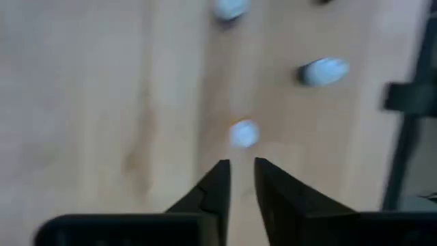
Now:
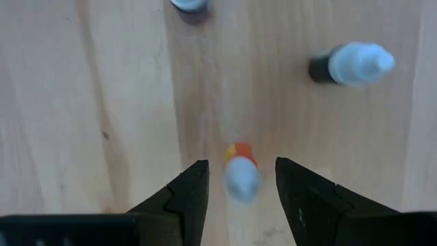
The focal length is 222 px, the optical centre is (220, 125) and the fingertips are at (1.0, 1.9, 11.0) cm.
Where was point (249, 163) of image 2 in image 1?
[249, 122]
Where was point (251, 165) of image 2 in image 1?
[250, 123]
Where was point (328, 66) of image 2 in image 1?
[304, 73]
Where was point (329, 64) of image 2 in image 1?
[305, 72]
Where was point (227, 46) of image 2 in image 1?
[243, 49]
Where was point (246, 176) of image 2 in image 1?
[246, 130]
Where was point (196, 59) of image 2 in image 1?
[221, 54]
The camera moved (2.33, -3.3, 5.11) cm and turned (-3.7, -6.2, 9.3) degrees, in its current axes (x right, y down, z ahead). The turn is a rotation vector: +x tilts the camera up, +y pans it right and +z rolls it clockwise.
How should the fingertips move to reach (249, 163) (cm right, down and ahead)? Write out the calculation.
Match in image 1: (249, 122)
Lens distortion: small
Corrected for the turn = (249, 122) rotated by (3.7, 6.2, -9.3) degrees = (272, 101)
Disparity in y = 101 - 163 = -62 px
Pixels from centre = 101 - 125 = -24 px
Depth = (focal length * move down - pixels from centre * move ahead) / disparity = (222 * (-3.3) - (-24) * 5.11) / (-62) = (-732.6 - (-122.64)) / (-62) = -609.96 / (-62) = 9.8 cm
Right of the camera = (x - centre x) * depth / focal length = (249 - 220) * 9.8 / 222 = 1.3 cm
Down from the camera = (y - centre y) * depth / focal length = (163 - 125) * 9.8 / 222 = 1.7 cm
From the fingertips = (right, down, depth) - fingertips = (1.3, 1.7, 9.8) - (1.0, 1.9, 11.0) = (0.3, -0.2, -1.2) cm
Between the fingers? yes
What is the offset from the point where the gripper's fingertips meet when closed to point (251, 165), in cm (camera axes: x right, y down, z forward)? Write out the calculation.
Match in image 1: (250, 123)
Lens distortion: small
Corrected for the turn = (250, 123) rotated by (3.7, 6.2, -9.3) degrees = (273, 102)
Disparity in y = 102 - 165 = -63 px
Pixels from centre = 102 - 125 = -23 px
Depth = (focal length * move down - pixels from centre * move ahead) / disparity = (222 * (-3.3) - (-23) * 5.11) / (-63) = (-732.6 - (-117.53)) / (-63) = -615.07 / (-63) = 9.8 cm
Right of the camera = (x - centre x) * depth / focal length = (251 - 220) * 9.8 / 222 = 1.4 cm
Down from the camera = (y - centre y) * depth / focal length = (165 - 125) * 9.8 / 222 = 1.8 cm
From the fingertips = (right, down, depth) - fingertips = (1.4, 1.8, 9.8) - (1.0, 1.9, 11.0) = (0.4, -0.1, -1.2) cm
Between the fingers? yes
